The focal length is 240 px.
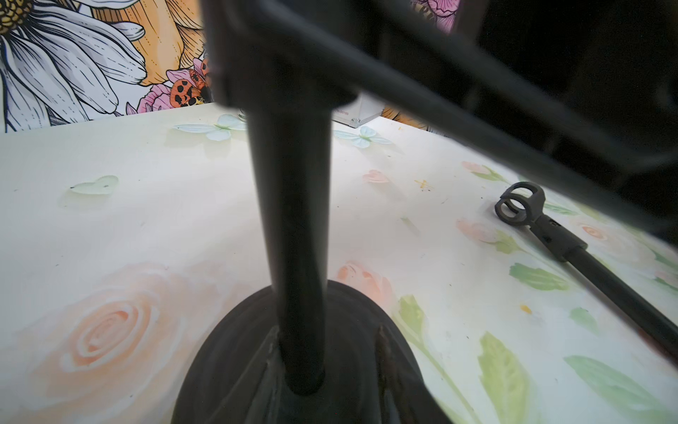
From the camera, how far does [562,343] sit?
0.544 feet

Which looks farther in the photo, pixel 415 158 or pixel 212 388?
pixel 415 158

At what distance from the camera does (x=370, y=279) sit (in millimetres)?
185

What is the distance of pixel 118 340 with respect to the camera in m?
0.13

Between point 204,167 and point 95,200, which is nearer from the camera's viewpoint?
point 95,200

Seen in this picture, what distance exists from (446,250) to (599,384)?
11.6cm

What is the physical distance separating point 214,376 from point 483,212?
30.7 centimetres

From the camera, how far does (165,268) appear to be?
168mm

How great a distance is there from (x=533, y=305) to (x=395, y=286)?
0.366 feet

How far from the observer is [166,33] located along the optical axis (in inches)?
15.74

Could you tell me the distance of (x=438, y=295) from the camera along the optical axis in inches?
7.17

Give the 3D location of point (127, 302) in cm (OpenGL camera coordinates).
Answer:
(-12.5, -5.6, -14.5)

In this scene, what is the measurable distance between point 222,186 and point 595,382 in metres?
0.33

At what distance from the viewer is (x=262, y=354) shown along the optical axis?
0.08 m

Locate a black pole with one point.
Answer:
(293, 219)

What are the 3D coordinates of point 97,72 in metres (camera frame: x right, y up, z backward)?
(-0.344, 0.182, -0.348)

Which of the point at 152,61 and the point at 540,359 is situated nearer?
the point at 540,359

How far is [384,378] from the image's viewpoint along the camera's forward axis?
7.6 centimetres
